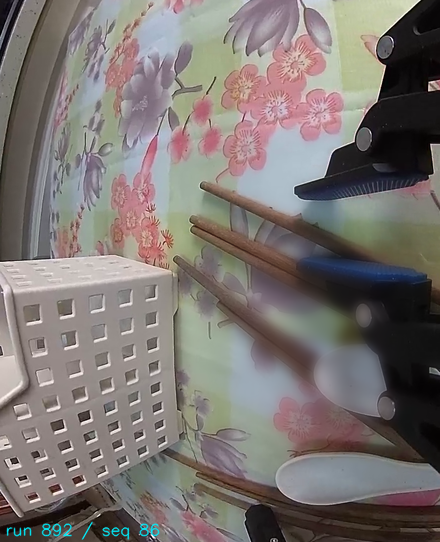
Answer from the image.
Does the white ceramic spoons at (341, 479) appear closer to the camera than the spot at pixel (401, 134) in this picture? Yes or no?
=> No.
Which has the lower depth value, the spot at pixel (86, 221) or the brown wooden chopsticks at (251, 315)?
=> The brown wooden chopsticks at (251, 315).
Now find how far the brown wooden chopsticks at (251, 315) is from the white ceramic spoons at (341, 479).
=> 10.4 centimetres.
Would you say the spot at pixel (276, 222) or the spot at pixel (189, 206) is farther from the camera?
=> The spot at pixel (189, 206).
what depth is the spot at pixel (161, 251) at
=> 20.6 centimetres.
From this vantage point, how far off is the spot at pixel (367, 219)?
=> 11.4 centimetres.
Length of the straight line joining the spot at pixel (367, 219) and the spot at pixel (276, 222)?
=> 4.4 centimetres.
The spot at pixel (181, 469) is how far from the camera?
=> 24.0 centimetres.
